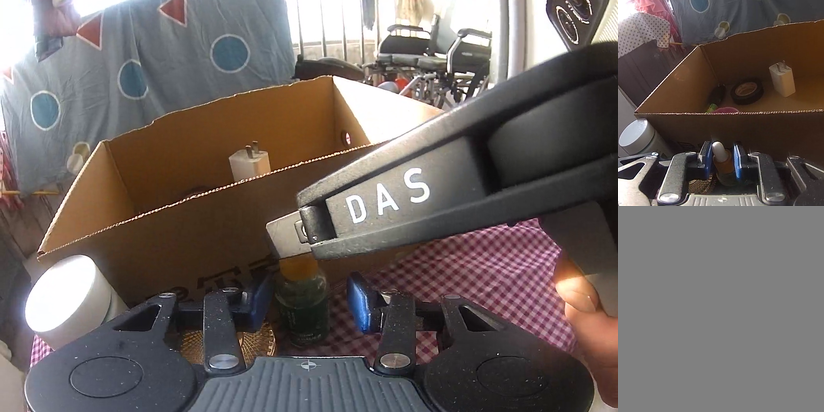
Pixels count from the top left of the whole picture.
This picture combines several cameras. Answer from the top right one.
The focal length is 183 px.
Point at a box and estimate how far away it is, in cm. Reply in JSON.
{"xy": [773, 130], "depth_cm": 14.0}
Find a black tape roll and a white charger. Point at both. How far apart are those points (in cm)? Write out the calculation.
Black tape roll: pixel (747, 92), depth: about 34.1 cm
White charger: pixel (782, 81), depth: about 27.6 cm
Offset across the image: about 5.0 cm
Depth offset = 34.1 - 27.6 = 6.5 cm
Straight-line distance = sqrt(offset across the image^2 + depth offset^2) = sqrt(5.0^2 + 6.5^2) = 8.2 cm
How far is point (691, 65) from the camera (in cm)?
32.9
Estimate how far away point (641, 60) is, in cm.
109.7
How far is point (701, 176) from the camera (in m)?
0.088
